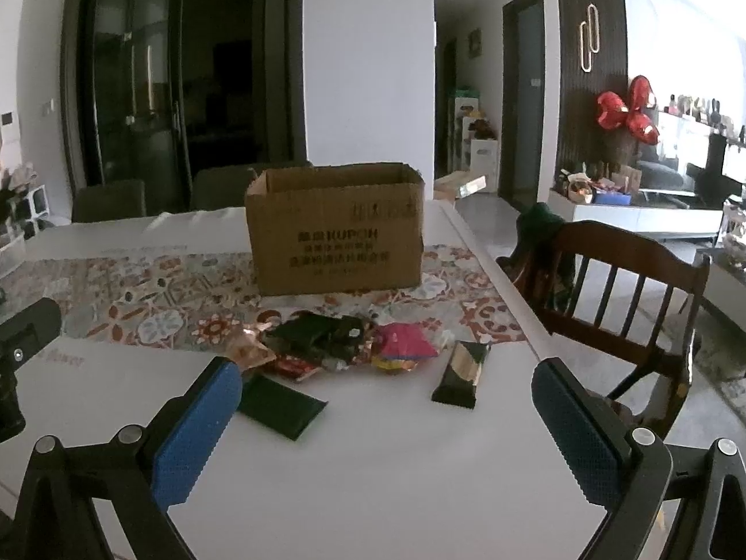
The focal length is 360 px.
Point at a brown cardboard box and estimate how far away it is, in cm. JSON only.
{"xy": [322, 227], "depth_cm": 44.8}
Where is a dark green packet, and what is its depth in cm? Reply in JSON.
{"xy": [277, 406], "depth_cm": 29.4}
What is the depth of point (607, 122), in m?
2.18
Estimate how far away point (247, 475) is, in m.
0.23
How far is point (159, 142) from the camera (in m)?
1.60
